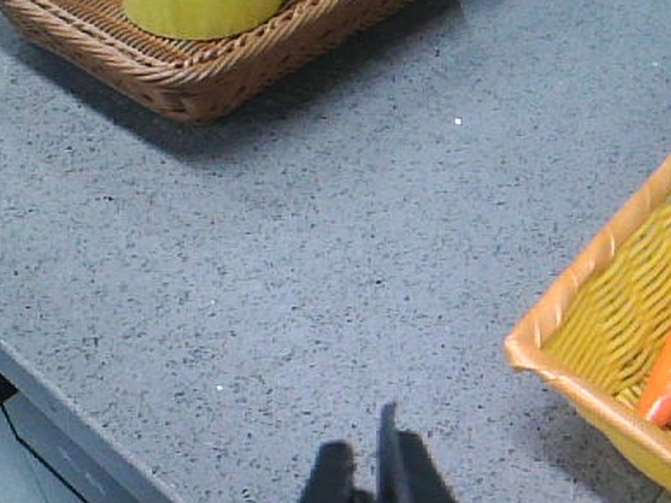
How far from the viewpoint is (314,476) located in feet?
0.326

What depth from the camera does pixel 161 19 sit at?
556 mm

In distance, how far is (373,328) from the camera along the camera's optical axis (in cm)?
41.4

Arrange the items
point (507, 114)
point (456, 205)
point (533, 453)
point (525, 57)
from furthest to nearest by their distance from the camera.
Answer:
point (525, 57)
point (507, 114)
point (456, 205)
point (533, 453)

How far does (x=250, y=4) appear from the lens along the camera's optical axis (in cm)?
55.7

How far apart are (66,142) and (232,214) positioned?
120mm

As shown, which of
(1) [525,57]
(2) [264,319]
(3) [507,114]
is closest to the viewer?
(2) [264,319]

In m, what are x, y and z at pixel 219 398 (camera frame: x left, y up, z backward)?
(0.052, -0.067, -0.384)

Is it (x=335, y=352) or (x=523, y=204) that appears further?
(x=523, y=204)

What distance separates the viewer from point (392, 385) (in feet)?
1.280

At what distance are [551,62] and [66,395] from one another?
38.2cm

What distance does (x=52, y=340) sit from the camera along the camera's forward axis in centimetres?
40.7

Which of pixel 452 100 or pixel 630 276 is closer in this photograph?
pixel 630 276

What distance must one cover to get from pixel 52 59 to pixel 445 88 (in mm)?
260

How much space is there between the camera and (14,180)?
488 mm

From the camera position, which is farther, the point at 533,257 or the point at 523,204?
the point at 523,204

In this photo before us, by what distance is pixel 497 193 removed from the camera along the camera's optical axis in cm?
48.5

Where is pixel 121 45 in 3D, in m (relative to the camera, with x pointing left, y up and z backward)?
(0.116, 0.112, -0.469)

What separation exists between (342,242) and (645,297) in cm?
15.8

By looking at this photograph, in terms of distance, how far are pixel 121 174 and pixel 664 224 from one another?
11.61 inches

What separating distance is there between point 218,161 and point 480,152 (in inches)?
6.16

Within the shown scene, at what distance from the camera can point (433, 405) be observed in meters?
0.383

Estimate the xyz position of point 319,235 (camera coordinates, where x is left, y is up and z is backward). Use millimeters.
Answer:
(8, 9, -460)
